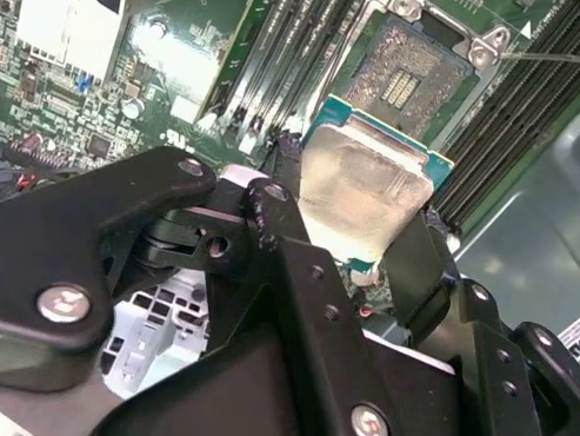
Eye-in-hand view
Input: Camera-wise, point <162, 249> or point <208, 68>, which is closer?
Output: point <162, 249>
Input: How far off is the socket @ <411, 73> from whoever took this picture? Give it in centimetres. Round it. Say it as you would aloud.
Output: twenty-three centimetres
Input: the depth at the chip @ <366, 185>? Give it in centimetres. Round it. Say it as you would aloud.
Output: fourteen centimetres
